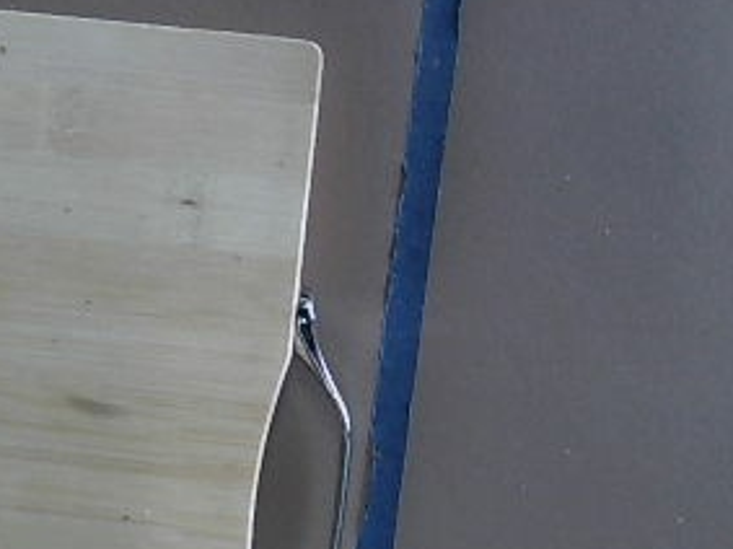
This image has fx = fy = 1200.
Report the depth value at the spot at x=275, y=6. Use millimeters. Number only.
321
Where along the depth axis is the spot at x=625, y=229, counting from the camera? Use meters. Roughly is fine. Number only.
0.33
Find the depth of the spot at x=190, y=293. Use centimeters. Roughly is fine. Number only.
31
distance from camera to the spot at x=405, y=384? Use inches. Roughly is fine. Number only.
13
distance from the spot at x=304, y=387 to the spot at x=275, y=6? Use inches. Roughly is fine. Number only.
4
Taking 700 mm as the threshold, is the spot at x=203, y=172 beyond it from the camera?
No.
